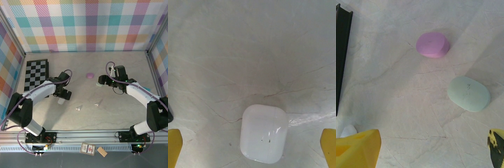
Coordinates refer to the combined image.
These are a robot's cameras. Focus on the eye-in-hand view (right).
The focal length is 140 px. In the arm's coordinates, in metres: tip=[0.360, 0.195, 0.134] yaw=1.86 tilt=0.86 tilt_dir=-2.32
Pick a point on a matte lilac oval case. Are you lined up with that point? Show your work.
Matte lilac oval case: at (432, 45)
Spot straight below the gripper: (477, 127)
Error right in the image: about -0.054 m
Error up in the image: about 0.131 m
Image right, in the arm's axes = (cos(yaw), sin(yaw)) = (cos(1.86), sin(1.86)) = (-0.285, 0.958)
Image up, in the arm's axes = (-sin(yaw), cos(yaw)) = (-0.958, -0.285)
Move = error right * image right + error up * image up = -0.054 * (-0.285, 0.958) + 0.131 * (-0.958, -0.285) = (-0.110, -0.089) m
New position = tip + move = (0.360, 0.195) + (-0.110, -0.089) = (0.250, 0.106) m
Distance to move = sqrt((-0.110)^2 + (-0.089)^2) = 0.141 m
Lined up (within 0.02 m)? 0.141 >= 0.02, so no
